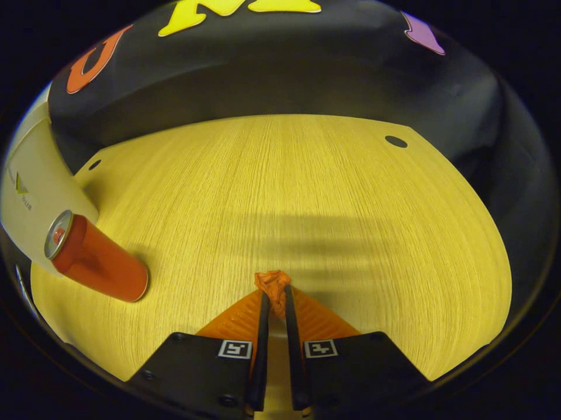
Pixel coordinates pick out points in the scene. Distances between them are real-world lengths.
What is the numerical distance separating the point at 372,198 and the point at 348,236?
0.079 meters

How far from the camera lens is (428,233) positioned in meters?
0.183

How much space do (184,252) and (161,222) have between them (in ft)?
0.210

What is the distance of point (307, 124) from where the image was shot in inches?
15.06

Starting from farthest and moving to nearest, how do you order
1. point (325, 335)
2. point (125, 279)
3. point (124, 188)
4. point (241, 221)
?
1. point (124, 188)
2. point (241, 221)
3. point (125, 279)
4. point (325, 335)

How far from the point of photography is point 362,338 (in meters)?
0.062

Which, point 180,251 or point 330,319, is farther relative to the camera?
point 180,251

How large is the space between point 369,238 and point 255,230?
0.399 feet

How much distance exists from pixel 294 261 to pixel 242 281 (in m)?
0.052

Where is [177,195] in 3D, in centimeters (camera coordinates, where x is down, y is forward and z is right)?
(-2.4, 23.0, -14.1)

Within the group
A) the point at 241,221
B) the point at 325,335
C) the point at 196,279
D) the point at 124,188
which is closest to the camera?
the point at 325,335

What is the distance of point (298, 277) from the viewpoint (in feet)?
0.509

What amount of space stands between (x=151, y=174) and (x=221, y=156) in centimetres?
13.5

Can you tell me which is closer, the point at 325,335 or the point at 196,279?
the point at 325,335

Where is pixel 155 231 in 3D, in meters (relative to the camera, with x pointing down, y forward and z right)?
(0.028, 0.189, -0.151)

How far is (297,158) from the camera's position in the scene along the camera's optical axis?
0.929 feet

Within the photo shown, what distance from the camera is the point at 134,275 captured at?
11.9 cm

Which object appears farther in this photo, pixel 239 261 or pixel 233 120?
pixel 233 120

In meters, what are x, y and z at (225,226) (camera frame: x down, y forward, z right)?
(0.019, 0.194, -0.059)

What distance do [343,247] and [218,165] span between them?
8.78 inches

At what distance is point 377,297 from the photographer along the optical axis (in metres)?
0.138

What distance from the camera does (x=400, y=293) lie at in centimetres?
13.8

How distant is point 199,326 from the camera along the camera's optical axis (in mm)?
119
